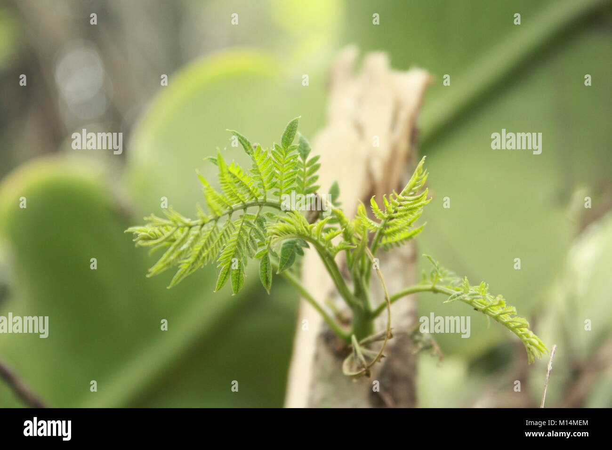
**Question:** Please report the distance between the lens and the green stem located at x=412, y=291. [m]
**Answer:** 0.233m

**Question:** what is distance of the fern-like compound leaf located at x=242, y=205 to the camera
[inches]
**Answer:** 8.2in

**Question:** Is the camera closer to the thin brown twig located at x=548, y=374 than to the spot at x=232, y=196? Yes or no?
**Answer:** No

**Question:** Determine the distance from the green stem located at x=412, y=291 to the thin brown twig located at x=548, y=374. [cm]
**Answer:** 5.8cm

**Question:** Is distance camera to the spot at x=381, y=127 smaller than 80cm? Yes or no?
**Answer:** Yes

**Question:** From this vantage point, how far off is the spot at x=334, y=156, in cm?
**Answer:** 33.3cm

